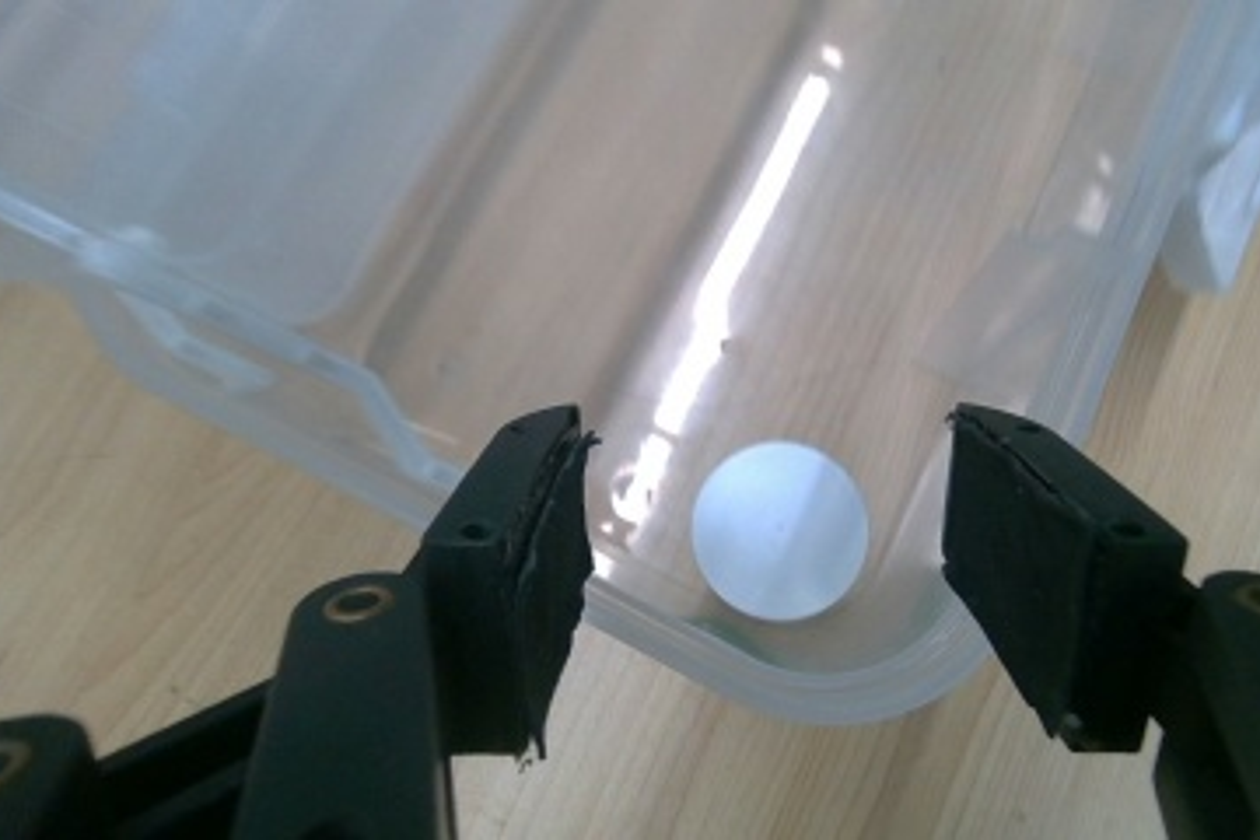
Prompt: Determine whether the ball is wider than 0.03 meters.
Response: yes

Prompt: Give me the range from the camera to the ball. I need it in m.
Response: 0.223

